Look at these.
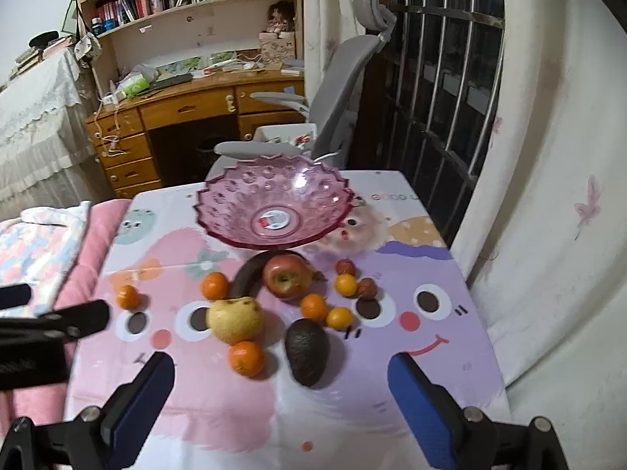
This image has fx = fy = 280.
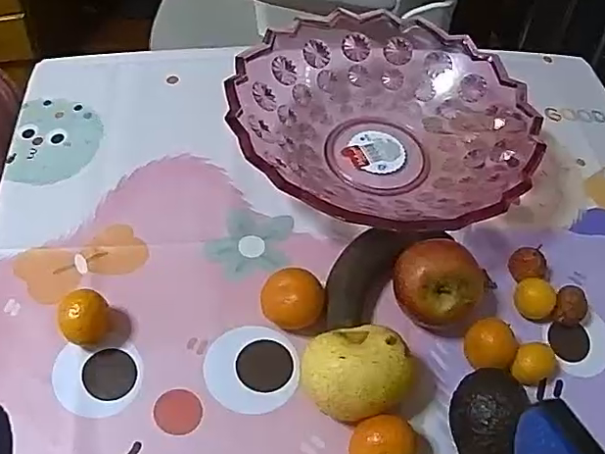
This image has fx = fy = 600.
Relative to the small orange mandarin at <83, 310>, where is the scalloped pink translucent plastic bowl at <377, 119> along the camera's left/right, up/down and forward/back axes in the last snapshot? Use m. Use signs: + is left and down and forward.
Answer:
[-0.241, -0.167, 0.165]
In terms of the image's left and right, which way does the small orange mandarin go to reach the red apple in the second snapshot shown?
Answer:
right
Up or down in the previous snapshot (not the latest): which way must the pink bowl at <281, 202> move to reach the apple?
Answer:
down
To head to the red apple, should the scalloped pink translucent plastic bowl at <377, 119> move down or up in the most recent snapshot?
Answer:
down
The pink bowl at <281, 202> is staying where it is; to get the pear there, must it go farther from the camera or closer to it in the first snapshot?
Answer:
farther
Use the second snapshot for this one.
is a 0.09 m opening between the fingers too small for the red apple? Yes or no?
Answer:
no
